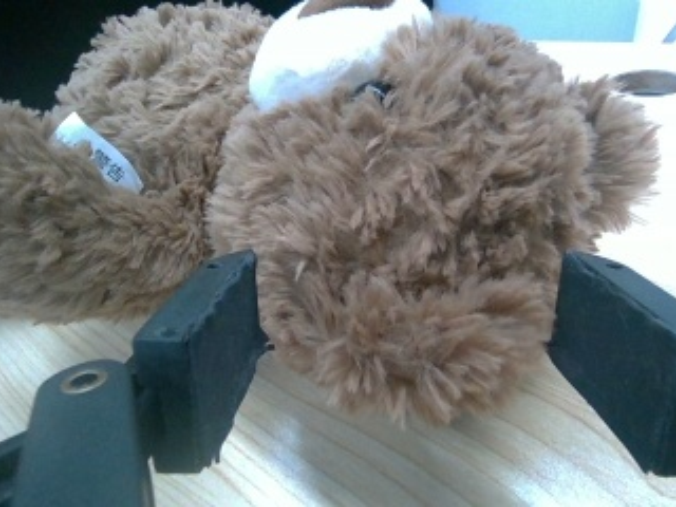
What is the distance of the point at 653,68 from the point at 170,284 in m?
0.379

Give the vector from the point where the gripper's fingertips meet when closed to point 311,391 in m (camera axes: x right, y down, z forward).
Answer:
(-0.026, 0.046, 0.064)

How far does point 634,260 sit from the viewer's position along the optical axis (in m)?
0.192

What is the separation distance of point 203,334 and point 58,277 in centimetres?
9.2

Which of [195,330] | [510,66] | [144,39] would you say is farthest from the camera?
[144,39]

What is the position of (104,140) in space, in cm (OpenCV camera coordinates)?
(-8.3, -4.0, 16.8)

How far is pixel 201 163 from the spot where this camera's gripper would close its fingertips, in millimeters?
91

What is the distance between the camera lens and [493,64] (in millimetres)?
89

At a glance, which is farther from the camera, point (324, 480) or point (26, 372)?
point (26, 372)

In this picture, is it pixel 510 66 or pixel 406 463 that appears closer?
pixel 510 66

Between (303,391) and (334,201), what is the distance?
0.099 m

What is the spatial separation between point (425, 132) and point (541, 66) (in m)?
0.030

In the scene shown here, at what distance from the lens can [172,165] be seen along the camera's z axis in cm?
17.0

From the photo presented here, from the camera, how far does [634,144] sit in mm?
124

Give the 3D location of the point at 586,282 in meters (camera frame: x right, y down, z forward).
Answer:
(0.045, 0.005, 0.080)

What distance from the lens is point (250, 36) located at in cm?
19.0

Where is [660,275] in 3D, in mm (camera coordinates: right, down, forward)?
(134, 9, 182)

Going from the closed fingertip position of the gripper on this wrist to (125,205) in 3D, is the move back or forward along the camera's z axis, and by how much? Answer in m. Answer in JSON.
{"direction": "forward", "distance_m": 0.035}

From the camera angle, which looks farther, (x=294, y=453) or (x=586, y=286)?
(x=294, y=453)

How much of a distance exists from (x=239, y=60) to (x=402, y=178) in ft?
0.365

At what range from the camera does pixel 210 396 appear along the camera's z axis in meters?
0.070

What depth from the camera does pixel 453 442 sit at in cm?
14.8

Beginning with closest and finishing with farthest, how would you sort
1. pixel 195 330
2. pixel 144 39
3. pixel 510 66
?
pixel 195 330 < pixel 510 66 < pixel 144 39

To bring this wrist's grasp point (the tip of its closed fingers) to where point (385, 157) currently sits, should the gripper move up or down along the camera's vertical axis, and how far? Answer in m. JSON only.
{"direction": "up", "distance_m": 0.026}

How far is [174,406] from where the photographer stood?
0.215ft

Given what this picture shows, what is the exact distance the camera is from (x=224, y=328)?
75mm

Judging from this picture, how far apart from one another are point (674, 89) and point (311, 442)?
0.335 metres
